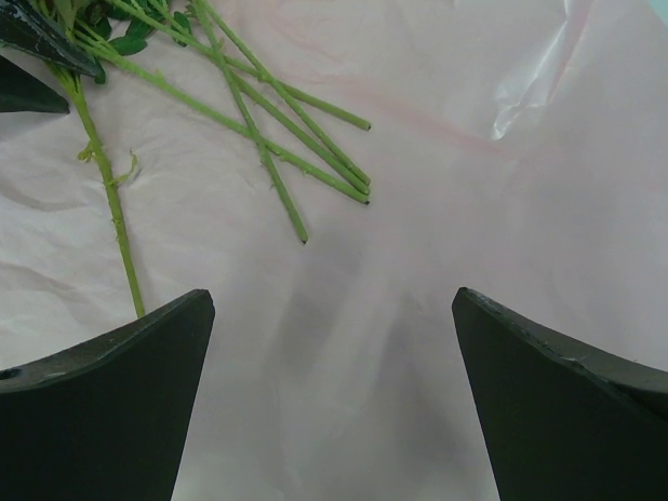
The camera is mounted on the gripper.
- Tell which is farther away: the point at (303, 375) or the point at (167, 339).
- the point at (303, 375)
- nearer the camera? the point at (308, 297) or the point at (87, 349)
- the point at (87, 349)
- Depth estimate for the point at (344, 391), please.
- approximately 19.6 cm
